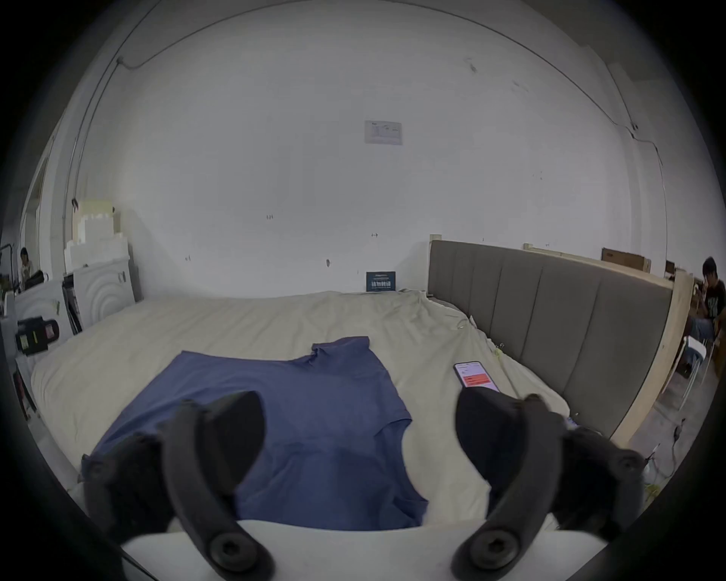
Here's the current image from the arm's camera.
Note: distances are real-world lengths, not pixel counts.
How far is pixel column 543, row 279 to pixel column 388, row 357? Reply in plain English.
The 3D distance between pixel column 543, row 279 and pixel column 388, row 357 comes to 0.446 meters.
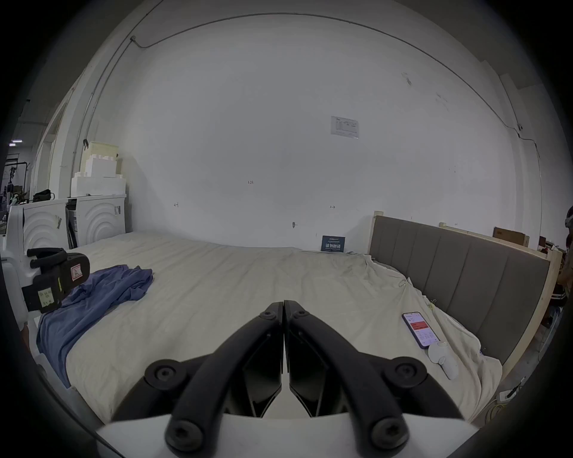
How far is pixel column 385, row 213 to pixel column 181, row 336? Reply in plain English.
The 3D distance between pixel column 385, row 213 and pixel column 181, row 336 comes to 1.432 meters.
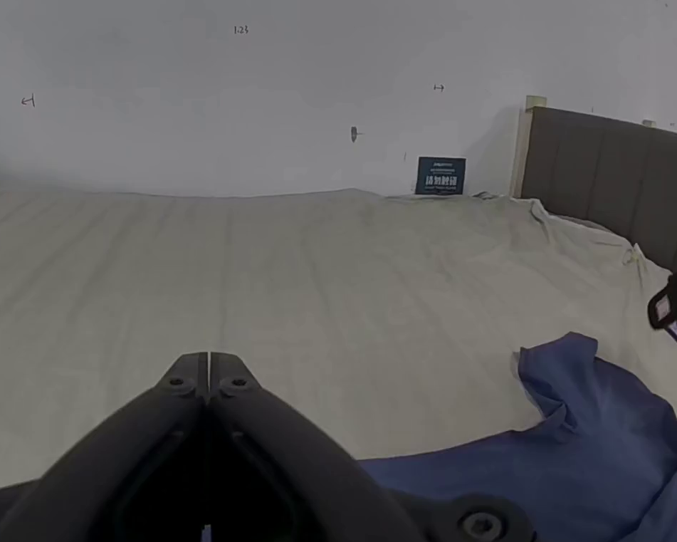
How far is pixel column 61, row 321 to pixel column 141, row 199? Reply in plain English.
The 3D distance between pixel column 61, row 321 and pixel column 141, row 199 comes to 0.580 meters.
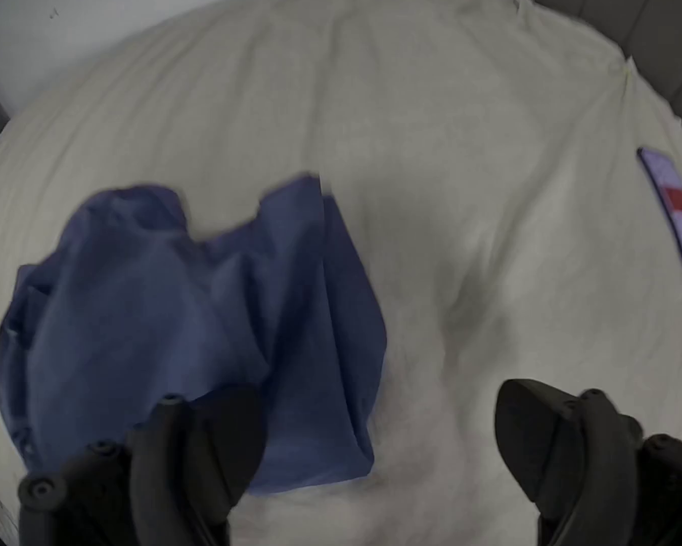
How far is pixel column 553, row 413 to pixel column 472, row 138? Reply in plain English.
The 3D distance between pixel column 553, row 413 and pixel column 472, row 138 comes to 0.215 meters.
